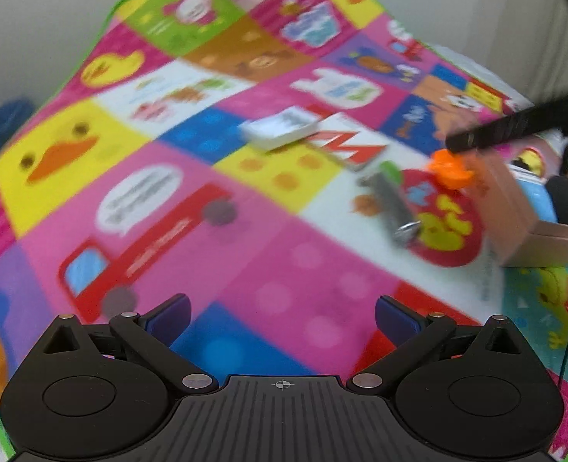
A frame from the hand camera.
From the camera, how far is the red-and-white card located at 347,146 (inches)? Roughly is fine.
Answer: The red-and-white card located at 347,146 sits about 12 inches away.
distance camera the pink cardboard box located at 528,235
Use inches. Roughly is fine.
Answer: About 7 inches.
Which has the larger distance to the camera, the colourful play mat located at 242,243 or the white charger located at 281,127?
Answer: The white charger, by depth.
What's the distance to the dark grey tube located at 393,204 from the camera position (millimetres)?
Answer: 235 millimetres from the camera.
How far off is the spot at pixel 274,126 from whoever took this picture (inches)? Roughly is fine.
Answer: Roughly 12 inches from the viewpoint.
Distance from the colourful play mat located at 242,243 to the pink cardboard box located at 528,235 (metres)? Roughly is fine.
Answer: About 0.25 metres, straight-line.
